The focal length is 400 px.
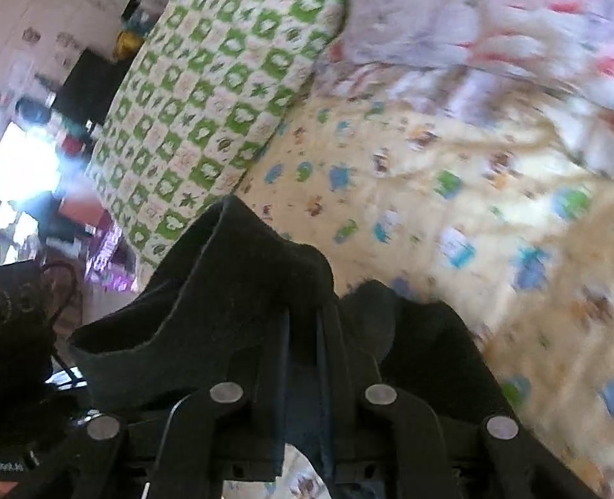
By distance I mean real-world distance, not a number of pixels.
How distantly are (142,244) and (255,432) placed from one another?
0.566 m

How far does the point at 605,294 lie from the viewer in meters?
0.186

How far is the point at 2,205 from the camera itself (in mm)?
3579

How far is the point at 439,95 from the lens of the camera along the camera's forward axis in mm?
329

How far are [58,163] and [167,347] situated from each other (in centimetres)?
370.4

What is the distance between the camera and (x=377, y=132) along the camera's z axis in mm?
389

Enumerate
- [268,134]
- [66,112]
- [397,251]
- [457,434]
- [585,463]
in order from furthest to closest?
[66,112] → [268,134] → [397,251] → [585,463] → [457,434]

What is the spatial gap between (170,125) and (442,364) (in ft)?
1.695

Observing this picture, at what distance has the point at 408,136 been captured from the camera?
13.88 inches

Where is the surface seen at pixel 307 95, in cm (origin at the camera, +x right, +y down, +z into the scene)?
(0.1, -21.6, 53.4)

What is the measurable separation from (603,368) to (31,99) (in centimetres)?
324.7

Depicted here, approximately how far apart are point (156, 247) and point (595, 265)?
56.3cm

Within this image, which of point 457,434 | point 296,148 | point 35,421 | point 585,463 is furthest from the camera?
point 296,148

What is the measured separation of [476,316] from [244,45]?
0.468 meters

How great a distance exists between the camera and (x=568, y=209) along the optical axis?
0.231 meters

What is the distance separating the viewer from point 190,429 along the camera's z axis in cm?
7.5

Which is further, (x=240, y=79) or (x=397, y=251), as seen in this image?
(x=240, y=79)

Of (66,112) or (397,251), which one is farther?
(66,112)

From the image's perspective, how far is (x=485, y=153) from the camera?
28.5 centimetres

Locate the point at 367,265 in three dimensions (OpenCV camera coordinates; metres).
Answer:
(0.053, 0.015, 0.348)

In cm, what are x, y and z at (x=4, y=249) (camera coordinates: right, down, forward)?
(-362.2, 9.2, 380.1)

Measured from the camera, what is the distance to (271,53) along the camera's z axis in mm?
499
